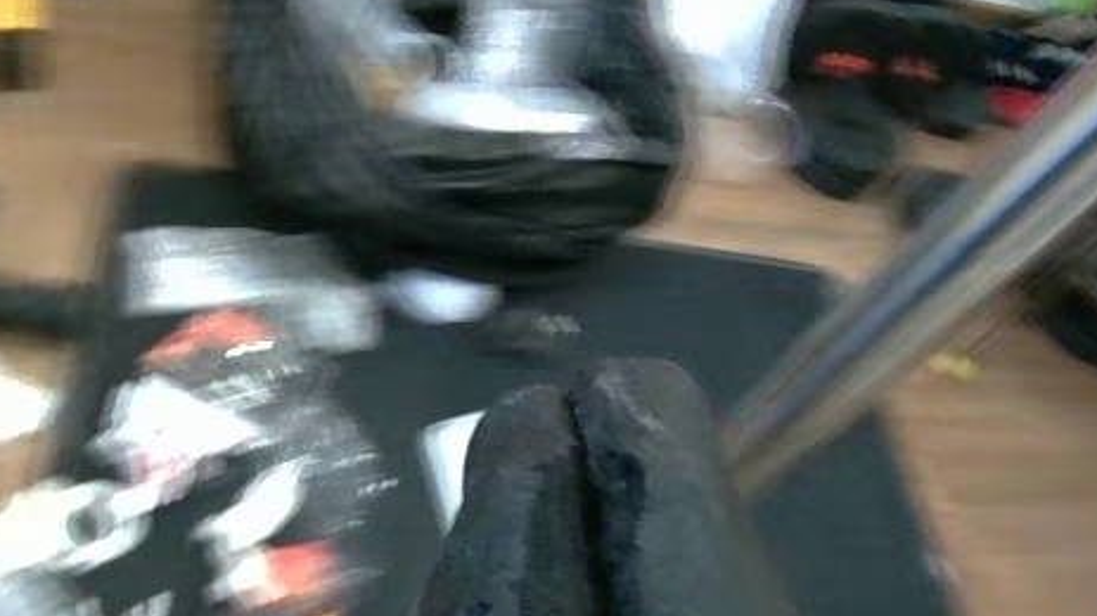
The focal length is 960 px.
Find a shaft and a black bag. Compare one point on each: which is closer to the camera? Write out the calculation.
Shaft: at (1010, 188), depth ≈ 17.0 cm
Black bag: at (463, 67), depth ≈ 100.5 cm
Compare the depths: 17.0 < 100.5
Closer to the camera: shaft
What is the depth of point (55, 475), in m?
0.745
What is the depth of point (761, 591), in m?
0.068
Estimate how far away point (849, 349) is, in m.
0.202
